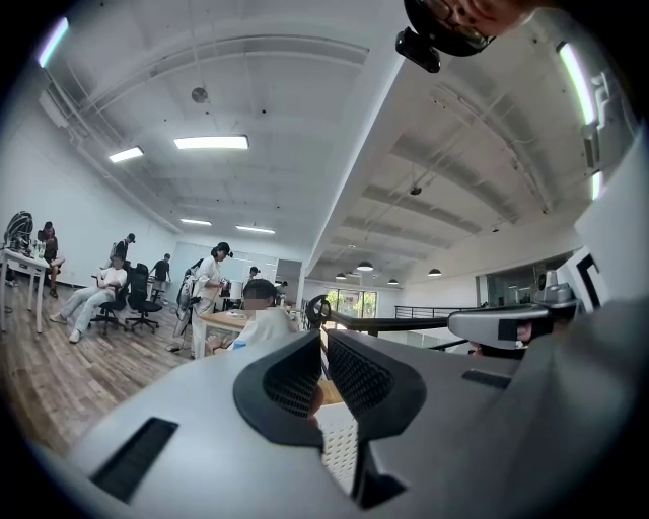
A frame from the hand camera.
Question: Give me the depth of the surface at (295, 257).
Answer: Its depth is about 549 cm.

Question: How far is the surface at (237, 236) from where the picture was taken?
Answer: The surface at (237, 236) sits about 528 cm away.

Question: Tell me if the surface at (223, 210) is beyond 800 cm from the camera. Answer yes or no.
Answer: no

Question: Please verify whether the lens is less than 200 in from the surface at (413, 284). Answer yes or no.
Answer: no

